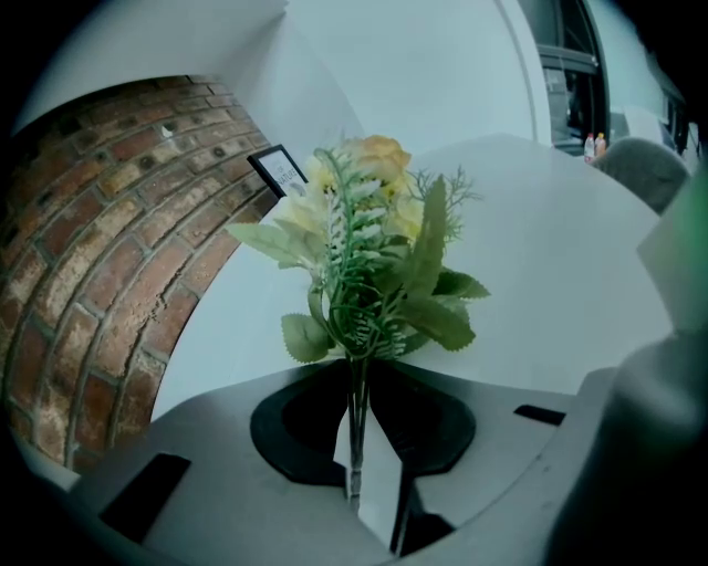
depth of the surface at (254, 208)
0.363 metres.

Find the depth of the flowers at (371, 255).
0.090 metres.

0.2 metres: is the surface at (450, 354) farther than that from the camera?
No.

